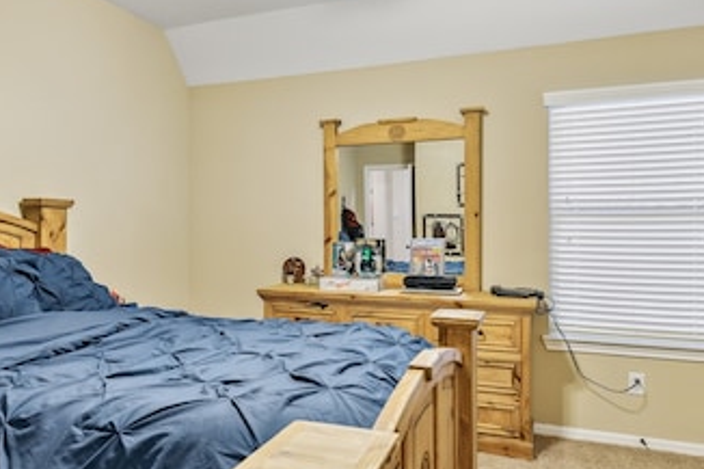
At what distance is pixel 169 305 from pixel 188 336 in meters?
2.27

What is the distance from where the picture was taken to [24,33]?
3086 mm

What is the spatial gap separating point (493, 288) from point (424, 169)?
0.87 metres

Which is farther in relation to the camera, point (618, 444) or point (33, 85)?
point (618, 444)

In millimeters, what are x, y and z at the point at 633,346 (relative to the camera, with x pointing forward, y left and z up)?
(3854, -1548, -630)

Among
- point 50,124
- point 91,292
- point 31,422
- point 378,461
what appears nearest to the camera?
point 378,461

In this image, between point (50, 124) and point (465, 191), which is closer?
point (50, 124)

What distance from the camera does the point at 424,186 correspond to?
13.7ft

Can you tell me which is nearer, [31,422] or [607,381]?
[31,422]

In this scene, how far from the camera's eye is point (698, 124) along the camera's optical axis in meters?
3.78

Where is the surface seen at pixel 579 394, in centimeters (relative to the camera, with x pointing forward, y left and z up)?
(392, -128, -92)

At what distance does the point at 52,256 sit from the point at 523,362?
99.4 inches

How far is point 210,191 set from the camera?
4.64 meters

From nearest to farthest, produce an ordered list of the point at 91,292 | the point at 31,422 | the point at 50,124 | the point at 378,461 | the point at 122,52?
the point at 378,461 → the point at 31,422 → the point at 91,292 → the point at 50,124 → the point at 122,52

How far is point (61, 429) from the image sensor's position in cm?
130

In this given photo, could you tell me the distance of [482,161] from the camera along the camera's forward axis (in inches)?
160

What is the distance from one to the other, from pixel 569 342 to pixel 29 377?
317 centimetres

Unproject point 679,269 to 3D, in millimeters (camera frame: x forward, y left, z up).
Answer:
(3827, -1773, -188)

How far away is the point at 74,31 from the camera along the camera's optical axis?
344cm

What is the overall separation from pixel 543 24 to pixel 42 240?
10.1 feet

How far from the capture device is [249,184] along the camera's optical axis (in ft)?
14.9

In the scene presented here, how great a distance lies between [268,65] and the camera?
4431mm

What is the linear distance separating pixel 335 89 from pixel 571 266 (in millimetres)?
1874
